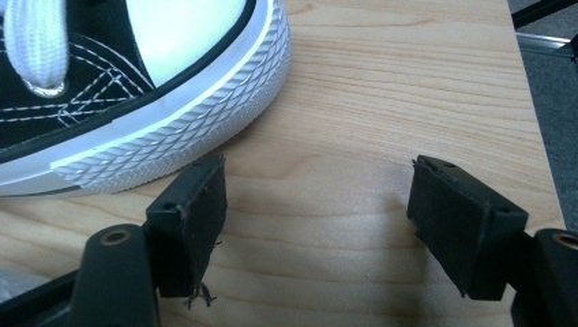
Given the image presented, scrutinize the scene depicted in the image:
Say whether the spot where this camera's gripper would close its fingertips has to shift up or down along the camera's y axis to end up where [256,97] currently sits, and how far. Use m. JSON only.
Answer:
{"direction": "up", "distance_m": 0.029}

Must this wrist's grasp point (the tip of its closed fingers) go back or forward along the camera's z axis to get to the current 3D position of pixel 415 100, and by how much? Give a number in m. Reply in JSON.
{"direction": "forward", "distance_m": 0.019}

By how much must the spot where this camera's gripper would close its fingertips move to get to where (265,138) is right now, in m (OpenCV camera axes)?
(-0.018, -0.017, 0.010)

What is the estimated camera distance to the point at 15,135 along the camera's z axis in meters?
0.078

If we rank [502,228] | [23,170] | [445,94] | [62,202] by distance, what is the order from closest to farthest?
1. [502,228]
2. [23,170]
3. [62,202]
4. [445,94]

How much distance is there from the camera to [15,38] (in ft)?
0.232

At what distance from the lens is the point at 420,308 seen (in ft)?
0.296

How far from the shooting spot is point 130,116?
3.22 inches

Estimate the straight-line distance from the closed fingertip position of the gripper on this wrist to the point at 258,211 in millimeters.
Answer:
23

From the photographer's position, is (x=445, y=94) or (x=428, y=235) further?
(x=445, y=94)

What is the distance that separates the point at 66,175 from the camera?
84 millimetres

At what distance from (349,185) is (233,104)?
5.1 centimetres

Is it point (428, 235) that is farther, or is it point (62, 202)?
point (62, 202)

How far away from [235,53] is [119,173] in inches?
2.02

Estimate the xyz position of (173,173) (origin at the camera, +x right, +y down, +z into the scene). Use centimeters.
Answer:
(-4.0, 0.4, 10.2)

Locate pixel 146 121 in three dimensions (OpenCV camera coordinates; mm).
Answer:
(-40, -12, 84)

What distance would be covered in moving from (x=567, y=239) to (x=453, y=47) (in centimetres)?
11.9

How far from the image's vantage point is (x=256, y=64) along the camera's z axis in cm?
9.2

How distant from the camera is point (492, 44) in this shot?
150 millimetres

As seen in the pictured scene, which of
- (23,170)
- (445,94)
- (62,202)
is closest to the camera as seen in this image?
(23,170)

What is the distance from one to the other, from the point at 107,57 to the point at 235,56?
35mm

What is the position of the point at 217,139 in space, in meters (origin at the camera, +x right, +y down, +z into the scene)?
(-0.025, -0.008, 0.103)

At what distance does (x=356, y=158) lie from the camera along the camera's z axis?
0.117 m

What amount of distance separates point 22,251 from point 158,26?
8.9cm

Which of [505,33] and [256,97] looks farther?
[505,33]

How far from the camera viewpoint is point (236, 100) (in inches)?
3.67
